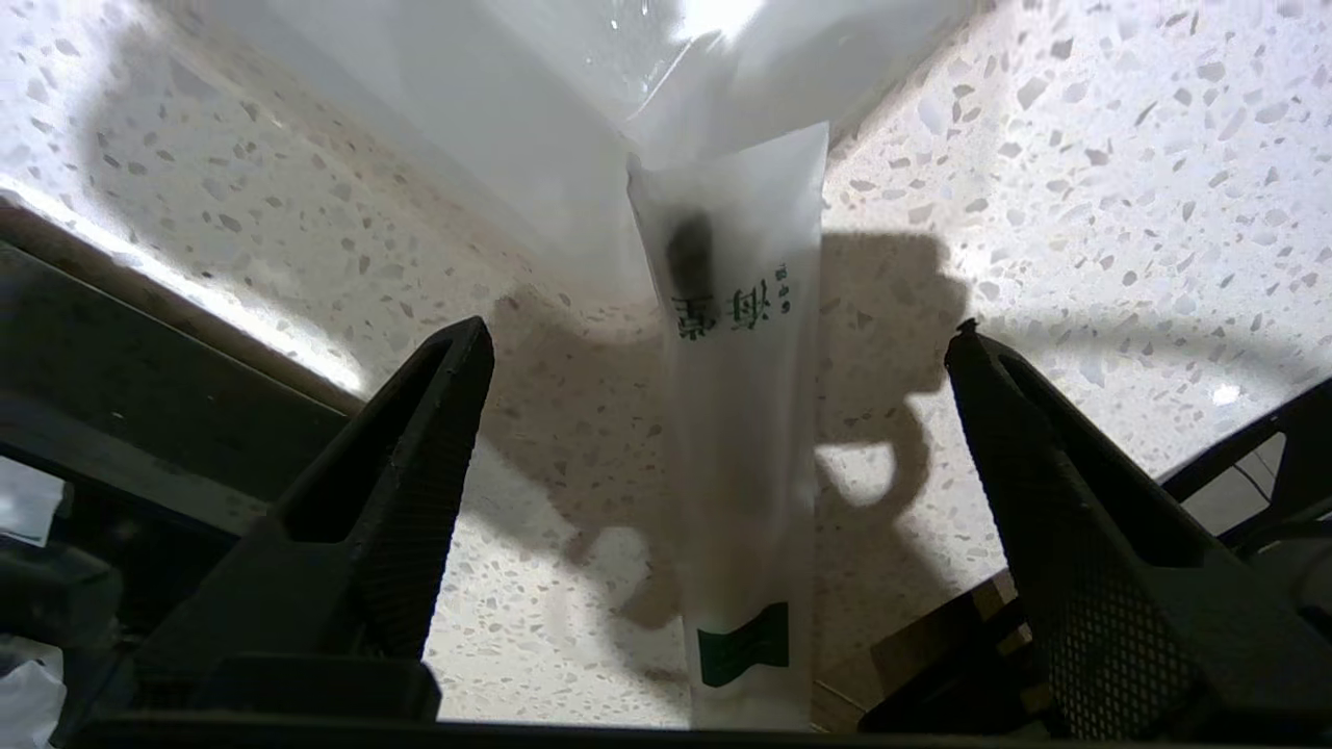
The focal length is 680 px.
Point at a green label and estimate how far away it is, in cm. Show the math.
Location: (751, 646)
Edges: (701, 658), (787, 633)
Size in pixels = sqrt((787 - 701)**2 + (658 - 633)**2) = 90 px
True size ~ 2.6 cm
Distance from the camera = focal length * true size / size in pixels = 680 * 2.6 / 90 = 19.6 cm
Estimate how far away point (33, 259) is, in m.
0.12
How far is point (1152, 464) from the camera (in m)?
0.17
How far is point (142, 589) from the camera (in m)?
0.18
